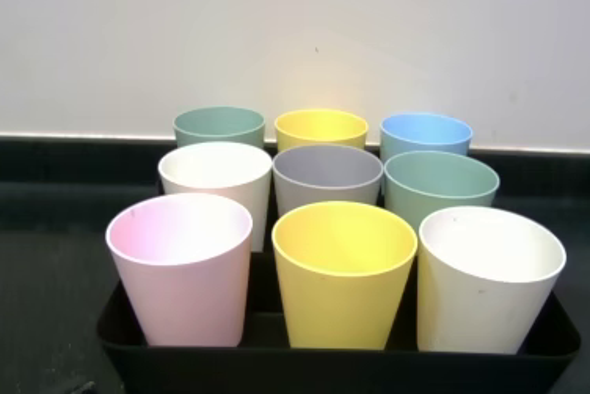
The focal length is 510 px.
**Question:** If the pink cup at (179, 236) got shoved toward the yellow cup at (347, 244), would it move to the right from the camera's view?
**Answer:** Yes

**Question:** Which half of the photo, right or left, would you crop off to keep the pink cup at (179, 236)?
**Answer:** Right

